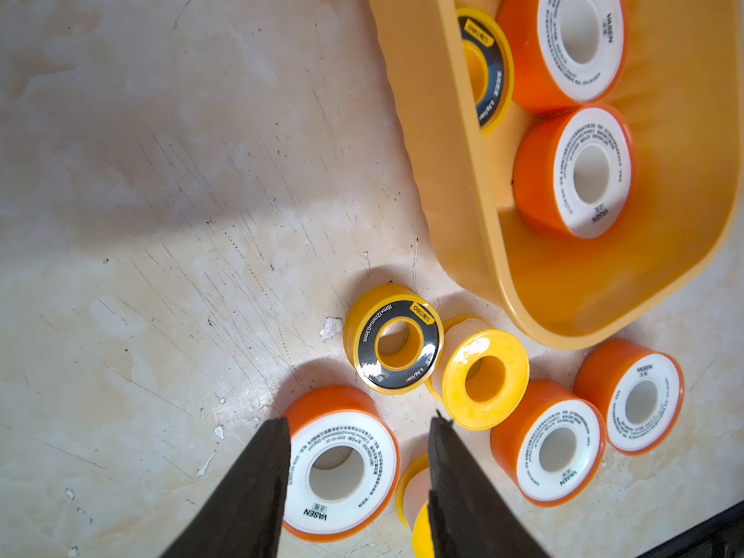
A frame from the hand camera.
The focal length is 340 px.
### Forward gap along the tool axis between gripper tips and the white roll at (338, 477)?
4.8 centimetres in the pointing direction.

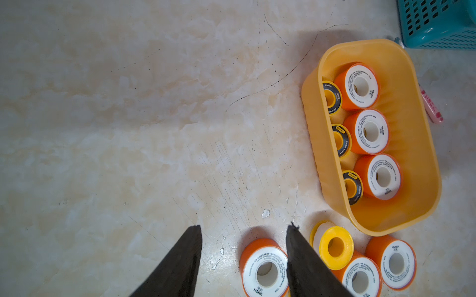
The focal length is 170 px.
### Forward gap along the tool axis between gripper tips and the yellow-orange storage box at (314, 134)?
16.1 centimetres in the pointing direction.

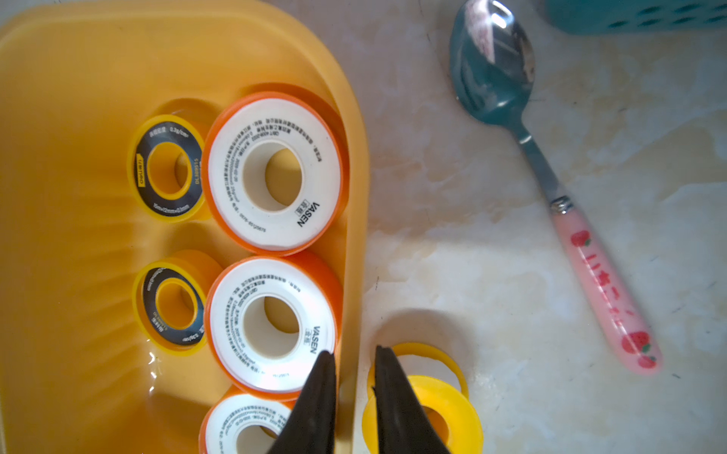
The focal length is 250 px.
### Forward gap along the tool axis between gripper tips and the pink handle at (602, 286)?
3.1 centimetres in the pointing direction.

